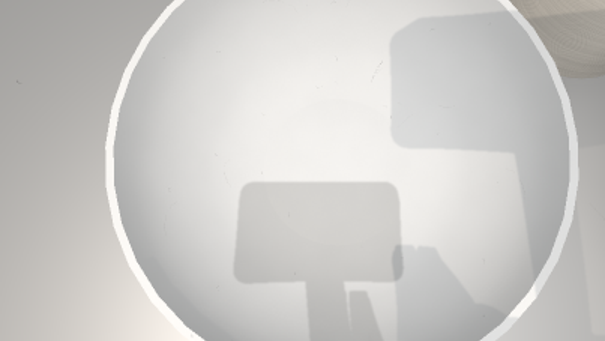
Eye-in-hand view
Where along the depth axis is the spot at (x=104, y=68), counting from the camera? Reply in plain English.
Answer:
27.5 cm from the camera.
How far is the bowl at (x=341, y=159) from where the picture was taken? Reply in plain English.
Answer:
It's roughly 25.7 cm from the lens.
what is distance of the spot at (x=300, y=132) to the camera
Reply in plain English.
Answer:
Roughly 26.0 cm from the viewpoint.
